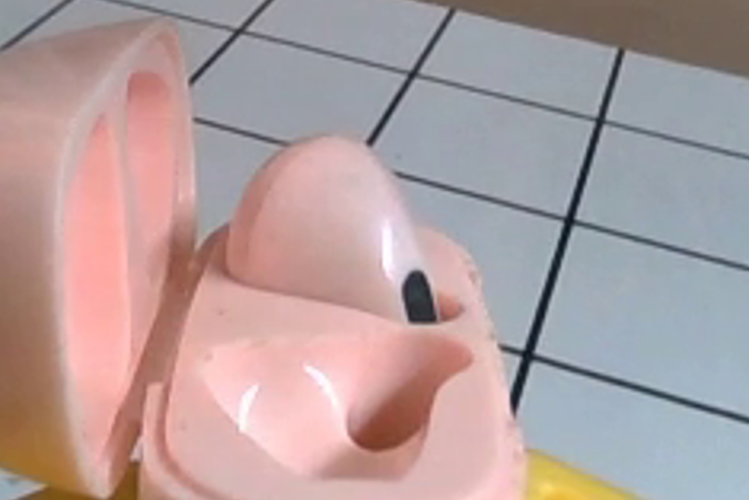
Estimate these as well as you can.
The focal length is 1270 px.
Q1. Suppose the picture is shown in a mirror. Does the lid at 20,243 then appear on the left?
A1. No.

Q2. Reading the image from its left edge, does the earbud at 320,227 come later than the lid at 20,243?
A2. Yes.

